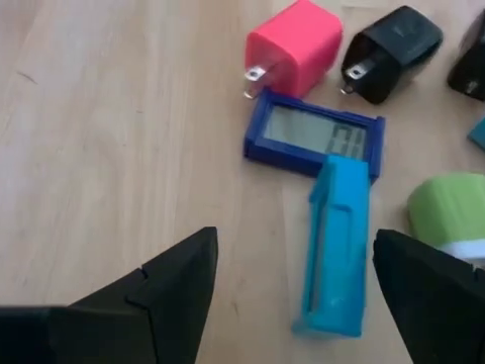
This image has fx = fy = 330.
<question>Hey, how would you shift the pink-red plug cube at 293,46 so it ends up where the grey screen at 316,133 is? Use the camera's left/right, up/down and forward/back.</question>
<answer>right 1.1 centimetres; down 3.9 centimetres; forward 0.5 centimetres</answer>
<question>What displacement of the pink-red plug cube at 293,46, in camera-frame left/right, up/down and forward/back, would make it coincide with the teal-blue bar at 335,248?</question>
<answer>right 1.0 centimetres; down 8.4 centimetres; back 4.1 centimetres</answer>
